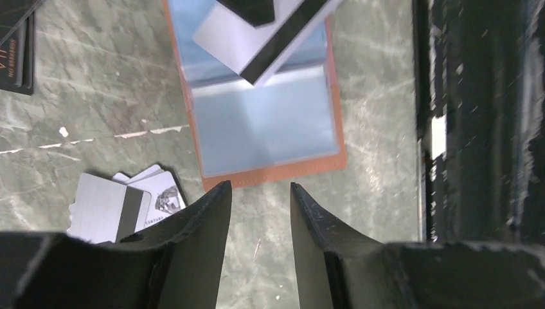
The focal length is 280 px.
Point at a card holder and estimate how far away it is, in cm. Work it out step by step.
Pixel: (267, 135)
Edge pixels: (184, 96), (334, 69)
Size in pixels = sqrt((334 - 184)^2 + (96 - 69)^2) = 152 px
Actual size ≈ 10.6 cm
Depth = focal length * actual size / size in pixels = 280 * 10.6 / 152 = 19.5 cm
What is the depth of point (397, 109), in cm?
19.6
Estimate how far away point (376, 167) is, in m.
0.206
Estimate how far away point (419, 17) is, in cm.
18.3
